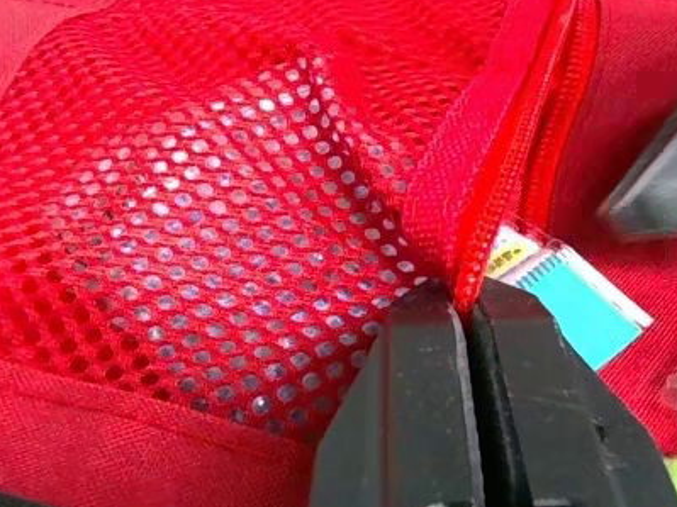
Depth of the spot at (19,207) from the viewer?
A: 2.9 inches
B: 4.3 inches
B
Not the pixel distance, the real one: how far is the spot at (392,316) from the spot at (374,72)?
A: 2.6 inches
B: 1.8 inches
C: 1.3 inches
A
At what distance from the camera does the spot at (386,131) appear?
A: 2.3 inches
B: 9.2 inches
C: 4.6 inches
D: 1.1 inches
C
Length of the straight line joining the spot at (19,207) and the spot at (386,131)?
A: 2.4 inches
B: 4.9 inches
A
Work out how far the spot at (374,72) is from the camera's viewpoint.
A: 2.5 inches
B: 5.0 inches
B
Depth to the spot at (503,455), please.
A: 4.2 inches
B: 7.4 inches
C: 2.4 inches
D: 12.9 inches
C
